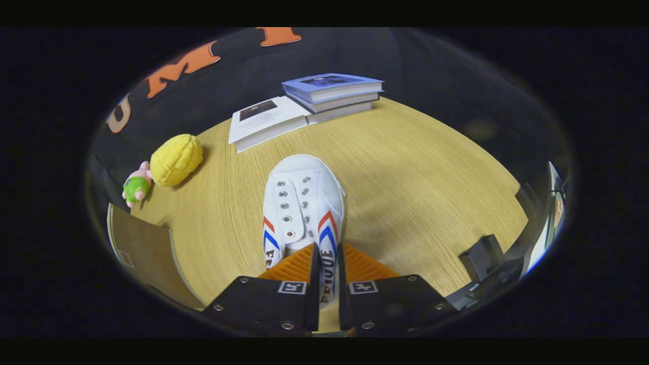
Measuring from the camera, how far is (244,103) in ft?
1.656

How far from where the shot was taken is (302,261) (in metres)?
0.106

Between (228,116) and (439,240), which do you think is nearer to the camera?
(439,240)

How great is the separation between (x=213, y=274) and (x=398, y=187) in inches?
11.54

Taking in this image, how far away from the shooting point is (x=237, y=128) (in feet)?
1.036

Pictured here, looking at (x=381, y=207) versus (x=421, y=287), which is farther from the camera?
(x=381, y=207)

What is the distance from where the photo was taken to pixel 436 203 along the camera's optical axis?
186mm

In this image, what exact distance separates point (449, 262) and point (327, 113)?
0.357 m

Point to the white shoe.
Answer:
(302, 206)

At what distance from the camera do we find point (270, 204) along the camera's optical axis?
152 millimetres

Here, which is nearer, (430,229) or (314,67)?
(430,229)

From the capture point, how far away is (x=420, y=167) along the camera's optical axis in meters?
0.225

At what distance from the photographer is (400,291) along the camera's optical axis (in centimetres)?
6.2

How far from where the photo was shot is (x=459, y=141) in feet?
0.848

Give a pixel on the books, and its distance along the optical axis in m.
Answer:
(308, 105), 0.283 m

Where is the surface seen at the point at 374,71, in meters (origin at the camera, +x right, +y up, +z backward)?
(0.201, 0.603, -0.538)

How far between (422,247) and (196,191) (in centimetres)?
38.9

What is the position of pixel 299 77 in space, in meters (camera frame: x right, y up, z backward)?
(-0.117, 0.502, -0.501)

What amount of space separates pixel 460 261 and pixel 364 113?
14.40 inches

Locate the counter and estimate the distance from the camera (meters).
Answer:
(405, 182), 0.211 meters
